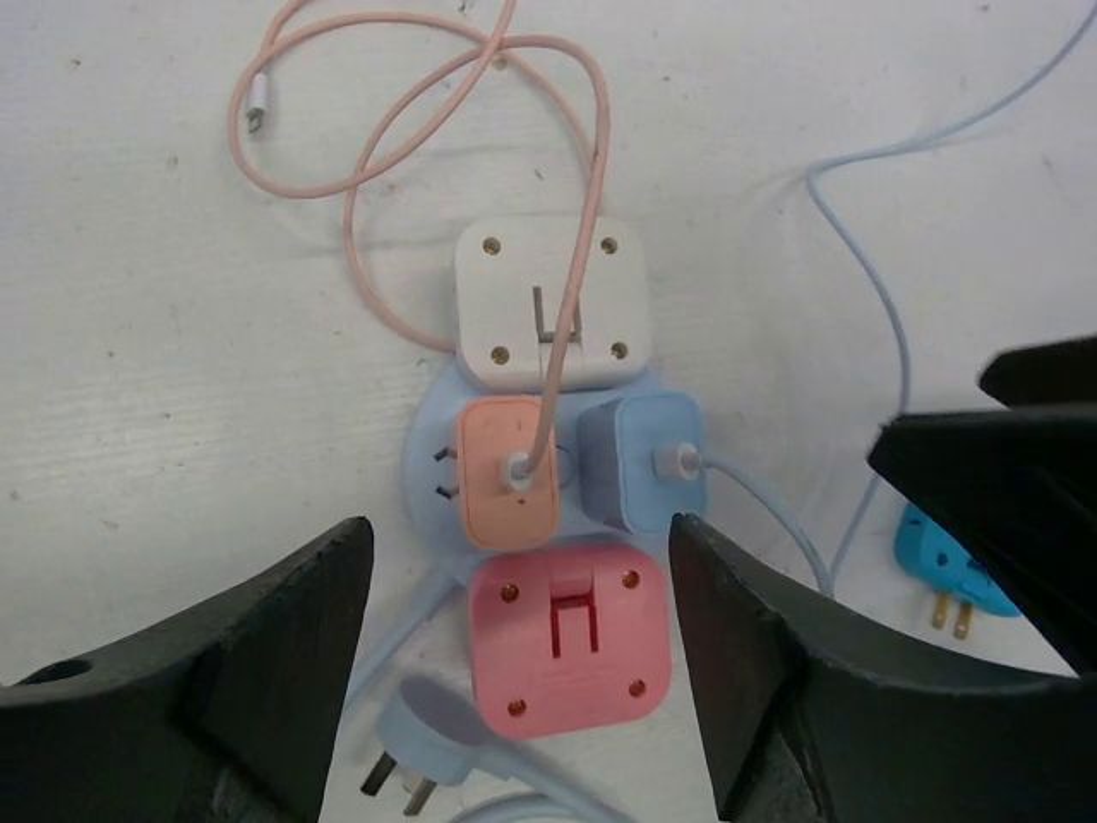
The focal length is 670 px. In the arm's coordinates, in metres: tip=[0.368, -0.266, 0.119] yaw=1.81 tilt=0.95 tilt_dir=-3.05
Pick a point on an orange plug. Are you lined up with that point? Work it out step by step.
Orange plug: at (504, 518)
Where the gripper would land if it went straight down: (501, 518)
Error right in the image: about 0.001 m
Error up in the image: about 0.000 m
Image right, in the arm's axes = (cos(yaw), sin(yaw)) = (cos(1.81), sin(1.81)) = (-0.237, 0.972)
Image up, in the arm's axes = (-sin(yaw), cos(yaw)) = (-0.972, -0.237)
Move = error right * image right + error up * image up = 0.001 * (-0.237, 0.972) + 0.000 * (-0.972, -0.237) = (0.000, 0.001) m
Target = tip + move = (0.368, -0.266) + (0.000, 0.001) = (0.368, -0.265) m
Length of the move = sqrt(0.000^2 + 0.001^2) = 0.001 m
Lined up (within 0.02 m)? 0.001 < 0.02, so yes
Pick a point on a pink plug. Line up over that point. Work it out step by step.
Pink plug: at (569, 621)
Where the gripper would land if it went straight down: (501, 518)
Error right in the image: about 0.026 m
Error up in the image: about -0.034 m
Image right, in the arm's axes = (cos(yaw), sin(yaw)) = (cos(1.81), sin(1.81)) = (-0.237, 0.972)
Image up, in the arm's axes = (-sin(yaw), cos(yaw)) = (-0.972, -0.237)
Move = error right * image right + error up * image up = 0.026 * (-0.237, 0.972) + (-0.034) * (-0.972, -0.237) = (0.027, 0.033) m
Target = tip + move = (0.368, -0.266) + (0.027, 0.033) = (0.395, -0.233) m
Length of the move = sqrt(0.027^2 + 0.033^2) = 0.043 m
Lined up to begin with (within 0.02 m)? 0.043 >= 0.02, so no
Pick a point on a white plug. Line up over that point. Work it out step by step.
White plug: at (511, 261)
Where the gripper would land if it went straight down: (501, 518)
Error right in the image: about 0.005 m
Error up in the image: about 0.080 m
Image right, in the arm's axes = (cos(yaw), sin(yaw)) = (cos(1.81), sin(1.81)) = (-0.237, 0.972)
Image up, in the arm's axes = (-sin(yaw), cos(yaw)) = (-0.972, -0.237)
Move = error right * image right + error up * image up = 0.005 * (-0.237, 0.972) + 0.080 * (-0.972, -0.237) = (-0.079, -0.014) m
Target = tip + move = (0.368, -0.266) + (-0.079, -0.014) = (0.289, -0.280) m
Length of the move = sqrt((-0.079)^2 + (-0.014)^2) = 0.080 m
Lined up to begin with (within 0.02 m)? 0.080 >= 0.02, so no
